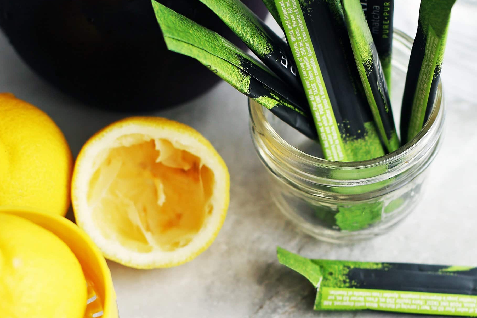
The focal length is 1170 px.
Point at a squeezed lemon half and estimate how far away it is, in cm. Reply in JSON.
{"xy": [151, 191], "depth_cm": 49.8}
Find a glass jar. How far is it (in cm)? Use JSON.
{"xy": [347, 182], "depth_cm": 46.0}
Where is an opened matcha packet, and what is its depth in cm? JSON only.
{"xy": [445, 288], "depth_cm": 47.6}
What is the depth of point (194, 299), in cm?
48.6
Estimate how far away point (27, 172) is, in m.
0.45
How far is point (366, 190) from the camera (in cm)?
46.5
